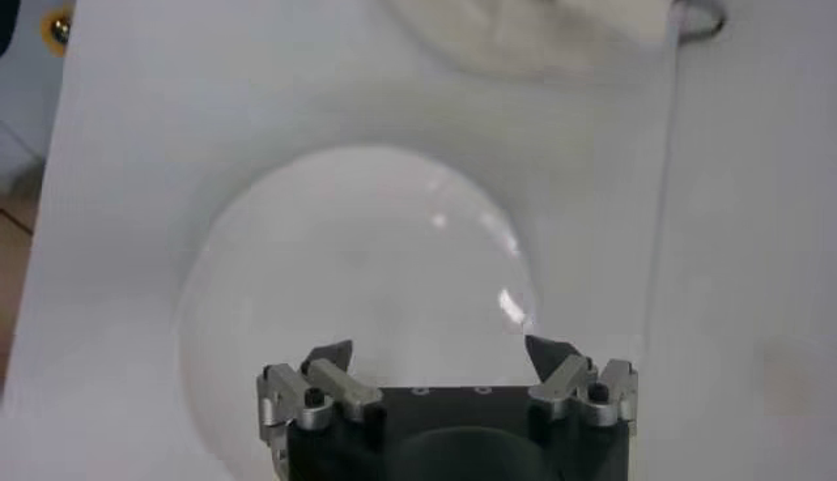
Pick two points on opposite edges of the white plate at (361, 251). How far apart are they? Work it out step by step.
True size ≈ 29.9 cm
Opposite edges: (181, 356), (515, 234)
Apparent size = √((515 - 181)² + (356 - 234)²) = 356 px
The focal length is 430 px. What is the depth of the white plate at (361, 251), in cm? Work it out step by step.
Depth = focal length × true size / apparent size = 430 × 29.9 / 356 = 36.1 cm
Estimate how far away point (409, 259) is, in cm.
39.7
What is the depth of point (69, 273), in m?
0.311
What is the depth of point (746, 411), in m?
0.402
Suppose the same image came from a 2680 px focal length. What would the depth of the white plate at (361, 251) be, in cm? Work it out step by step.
Depth = focal length × true size / apparent size = 2680 × 29.9 / 356 = 225.1 cm
